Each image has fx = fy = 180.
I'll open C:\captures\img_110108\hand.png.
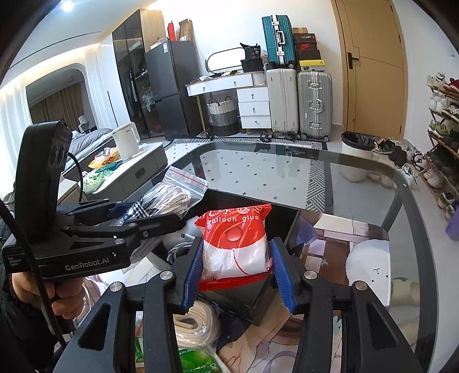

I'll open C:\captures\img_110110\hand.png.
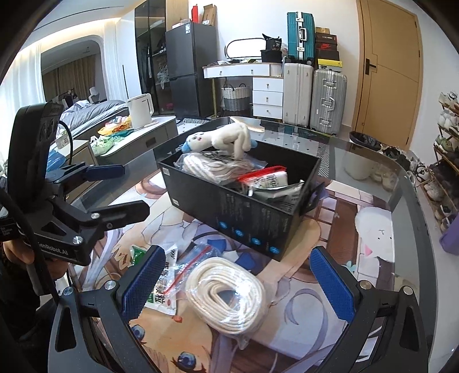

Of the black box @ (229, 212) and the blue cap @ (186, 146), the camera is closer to the black box.
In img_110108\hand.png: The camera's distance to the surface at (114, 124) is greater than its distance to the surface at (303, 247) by 229 cm.
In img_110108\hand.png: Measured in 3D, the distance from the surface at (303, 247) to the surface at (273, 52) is 182 cm.
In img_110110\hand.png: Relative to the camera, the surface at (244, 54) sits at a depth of 169 cm.
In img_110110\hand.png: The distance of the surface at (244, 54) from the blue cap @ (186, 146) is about 231 cm.
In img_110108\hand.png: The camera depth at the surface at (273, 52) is 125 cm.
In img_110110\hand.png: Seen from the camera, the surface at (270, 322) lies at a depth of 13 cm.
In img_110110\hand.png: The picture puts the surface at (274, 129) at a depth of 53 cm.
